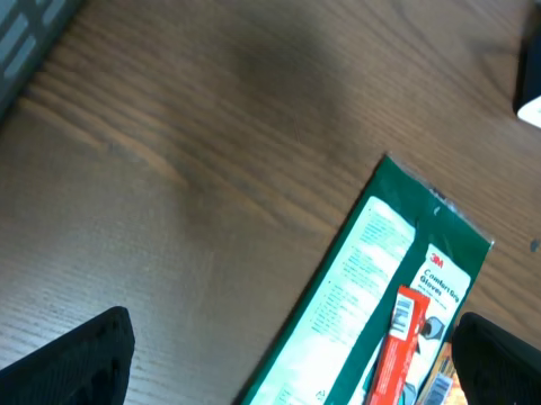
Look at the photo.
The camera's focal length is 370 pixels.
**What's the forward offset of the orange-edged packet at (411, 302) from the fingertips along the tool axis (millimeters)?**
165

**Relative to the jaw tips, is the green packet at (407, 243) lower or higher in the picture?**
higher

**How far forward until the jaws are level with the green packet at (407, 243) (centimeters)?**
19.3

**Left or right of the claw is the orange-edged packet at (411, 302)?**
right

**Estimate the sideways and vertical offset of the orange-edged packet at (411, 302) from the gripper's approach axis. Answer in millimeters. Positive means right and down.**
97, 134

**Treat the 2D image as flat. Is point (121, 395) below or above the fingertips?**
below

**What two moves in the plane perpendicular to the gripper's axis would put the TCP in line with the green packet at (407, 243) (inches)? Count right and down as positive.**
3.7, 3.7

